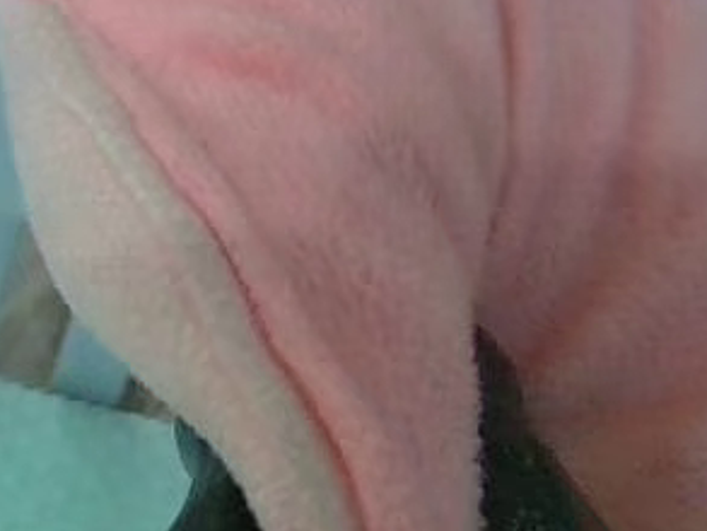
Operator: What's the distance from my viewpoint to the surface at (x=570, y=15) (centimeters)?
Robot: Depth: 10.9 cm.
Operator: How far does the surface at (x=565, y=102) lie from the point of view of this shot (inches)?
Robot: Close to 4.1 in.
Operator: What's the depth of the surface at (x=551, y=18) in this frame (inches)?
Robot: That's 4.2 in.
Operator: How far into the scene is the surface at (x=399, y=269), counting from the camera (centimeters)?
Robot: Estimated at 6.8 cm.
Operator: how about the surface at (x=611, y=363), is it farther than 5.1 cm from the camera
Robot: Yes.
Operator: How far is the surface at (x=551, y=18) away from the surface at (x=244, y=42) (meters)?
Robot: They're about 0.043 m apart.
